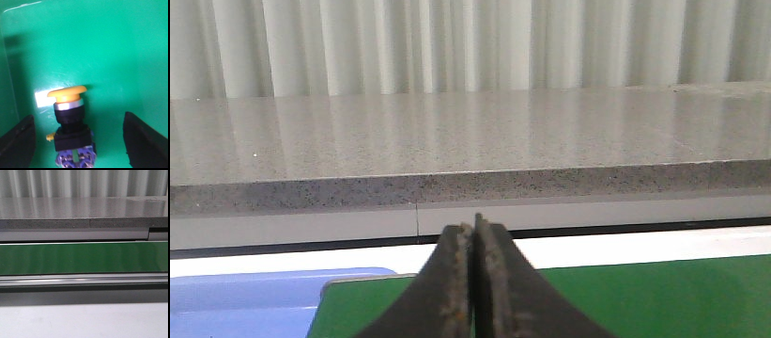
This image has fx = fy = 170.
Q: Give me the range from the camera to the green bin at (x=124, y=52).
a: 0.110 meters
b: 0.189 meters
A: b
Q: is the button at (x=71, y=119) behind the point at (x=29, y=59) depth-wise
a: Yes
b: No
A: b
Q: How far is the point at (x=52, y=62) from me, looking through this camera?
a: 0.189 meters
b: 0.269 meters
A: a
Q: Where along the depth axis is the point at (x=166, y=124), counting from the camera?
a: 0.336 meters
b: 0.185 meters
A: b
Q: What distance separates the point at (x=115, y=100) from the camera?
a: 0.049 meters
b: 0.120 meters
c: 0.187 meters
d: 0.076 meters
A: c
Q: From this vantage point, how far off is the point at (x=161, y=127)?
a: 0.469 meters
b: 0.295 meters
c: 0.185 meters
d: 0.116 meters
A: c
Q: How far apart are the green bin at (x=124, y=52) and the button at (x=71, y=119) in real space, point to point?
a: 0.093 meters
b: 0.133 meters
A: a
